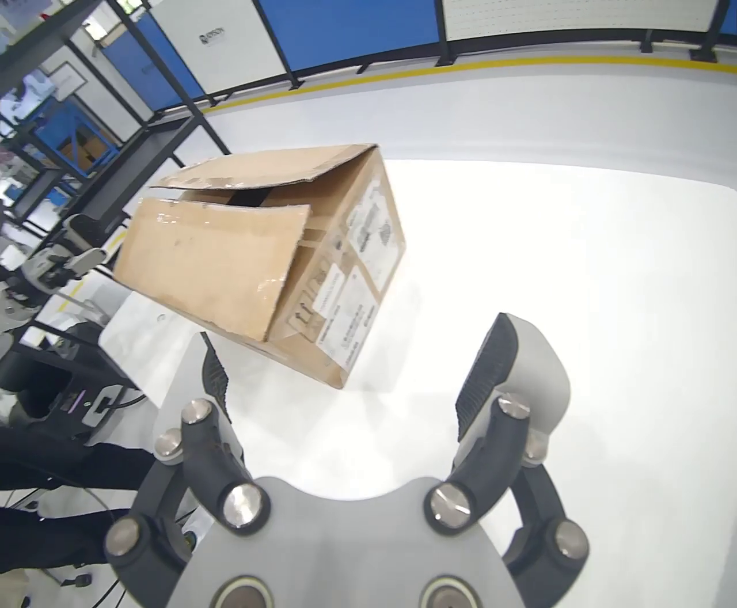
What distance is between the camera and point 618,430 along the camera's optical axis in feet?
0.801

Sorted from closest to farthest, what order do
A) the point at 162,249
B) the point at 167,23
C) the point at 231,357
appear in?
the point at 162,249
the point at 231,357
the point at 167,23

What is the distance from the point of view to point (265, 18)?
2049 millimetres

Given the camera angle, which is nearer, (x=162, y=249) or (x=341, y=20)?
(x=162, y=249)

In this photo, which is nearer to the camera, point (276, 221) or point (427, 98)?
point (276, 221)

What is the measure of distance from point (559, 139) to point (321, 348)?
5.165 feet

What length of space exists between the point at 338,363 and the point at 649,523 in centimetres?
31.7

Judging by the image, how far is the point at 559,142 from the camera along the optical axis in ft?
3.929

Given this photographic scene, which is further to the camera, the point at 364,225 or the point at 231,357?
the point at 231,357

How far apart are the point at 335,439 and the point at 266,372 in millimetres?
145

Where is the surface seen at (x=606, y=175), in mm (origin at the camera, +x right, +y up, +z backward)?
(342, 189, -358)

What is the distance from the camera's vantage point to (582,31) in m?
1.390

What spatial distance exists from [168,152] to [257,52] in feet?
8.182

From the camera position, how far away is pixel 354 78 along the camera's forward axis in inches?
86.86

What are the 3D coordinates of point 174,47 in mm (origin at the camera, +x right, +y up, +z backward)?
(-1873, 2662, -2500)

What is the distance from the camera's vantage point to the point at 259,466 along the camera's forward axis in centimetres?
34.9

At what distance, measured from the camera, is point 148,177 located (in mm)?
716

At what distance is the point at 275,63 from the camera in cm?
234.6

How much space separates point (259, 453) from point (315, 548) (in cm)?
35.0

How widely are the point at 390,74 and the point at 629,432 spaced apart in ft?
8.695

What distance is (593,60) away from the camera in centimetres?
138.0

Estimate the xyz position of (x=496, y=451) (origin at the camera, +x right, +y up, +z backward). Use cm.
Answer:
(3.1, -3.2, -6.3)

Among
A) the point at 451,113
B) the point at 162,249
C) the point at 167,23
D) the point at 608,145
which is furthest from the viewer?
the point at 167,23
